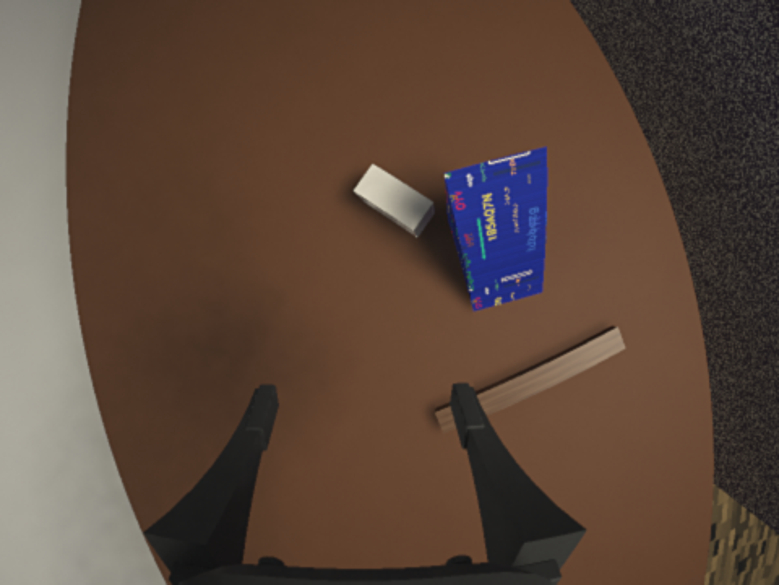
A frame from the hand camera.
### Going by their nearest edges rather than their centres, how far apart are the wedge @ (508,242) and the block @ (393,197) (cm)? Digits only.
1.2

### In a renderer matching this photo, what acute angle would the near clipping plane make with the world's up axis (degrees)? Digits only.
81

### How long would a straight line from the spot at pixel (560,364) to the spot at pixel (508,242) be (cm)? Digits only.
11.7

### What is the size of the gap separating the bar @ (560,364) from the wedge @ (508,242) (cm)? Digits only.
5.3

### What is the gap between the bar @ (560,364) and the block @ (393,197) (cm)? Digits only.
14.1

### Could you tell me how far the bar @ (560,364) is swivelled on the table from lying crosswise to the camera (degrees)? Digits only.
24

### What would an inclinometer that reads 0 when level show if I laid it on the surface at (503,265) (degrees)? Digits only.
57

